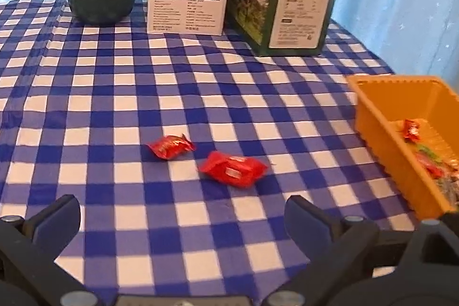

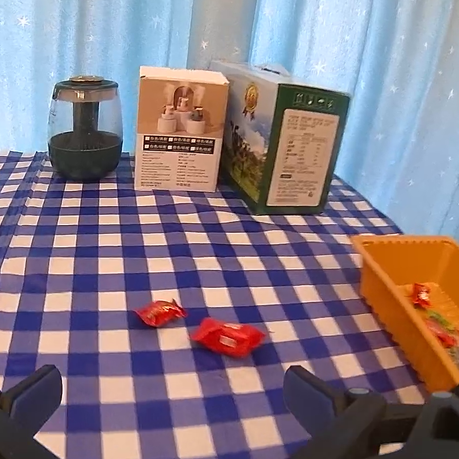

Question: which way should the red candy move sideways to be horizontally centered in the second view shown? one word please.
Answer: left

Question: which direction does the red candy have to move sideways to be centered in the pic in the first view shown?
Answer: left

